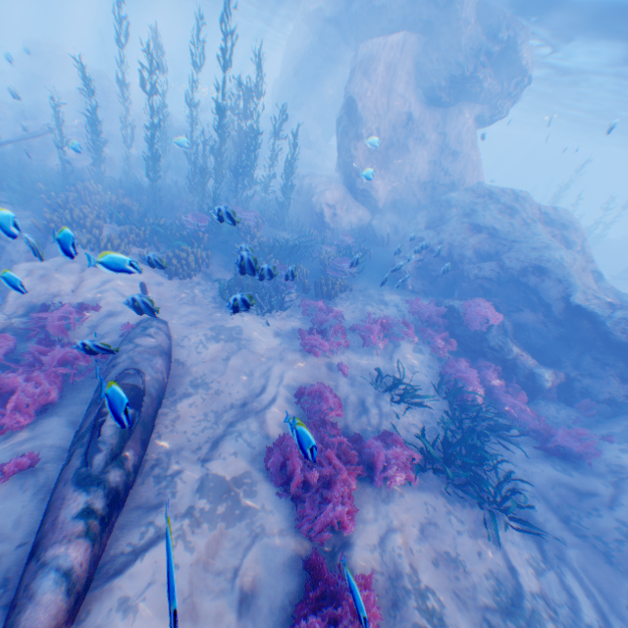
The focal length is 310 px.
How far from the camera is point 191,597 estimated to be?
13.2 feet

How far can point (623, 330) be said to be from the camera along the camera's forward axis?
30.8 feet

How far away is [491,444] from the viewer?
8875 millimetres

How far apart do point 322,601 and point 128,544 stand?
9.27 feet

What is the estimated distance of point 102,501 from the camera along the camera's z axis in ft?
14.4

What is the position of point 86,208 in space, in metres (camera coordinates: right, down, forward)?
(-8.72, -4.05, 12.05)

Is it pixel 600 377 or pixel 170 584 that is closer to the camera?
pixel 170 584

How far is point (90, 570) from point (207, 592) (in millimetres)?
1466

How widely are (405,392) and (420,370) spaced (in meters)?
1.57

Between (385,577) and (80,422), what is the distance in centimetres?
593

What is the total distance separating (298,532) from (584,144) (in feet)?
235

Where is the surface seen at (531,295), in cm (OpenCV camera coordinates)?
(820, -69, 1185)

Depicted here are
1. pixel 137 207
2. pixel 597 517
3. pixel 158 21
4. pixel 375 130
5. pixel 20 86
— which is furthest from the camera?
pixel 158 21

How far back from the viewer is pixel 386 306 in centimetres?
1259

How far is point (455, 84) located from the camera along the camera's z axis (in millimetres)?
16406

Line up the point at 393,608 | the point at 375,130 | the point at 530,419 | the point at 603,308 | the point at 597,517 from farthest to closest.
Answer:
the point at 375,130 → the point at 603,308 → the point at 530,419 → the point at 597,517 → the point at 393,608

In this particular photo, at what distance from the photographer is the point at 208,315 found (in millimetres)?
10539

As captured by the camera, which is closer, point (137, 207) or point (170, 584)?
point (170, 584)

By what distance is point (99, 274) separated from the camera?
10.1 meters

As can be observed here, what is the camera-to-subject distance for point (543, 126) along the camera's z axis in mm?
45656

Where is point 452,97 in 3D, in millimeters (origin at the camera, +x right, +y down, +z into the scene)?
(7531, -11736, 17031)

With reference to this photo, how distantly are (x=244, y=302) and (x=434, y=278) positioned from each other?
10559 millimetres

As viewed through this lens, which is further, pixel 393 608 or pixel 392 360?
pixel 392 360
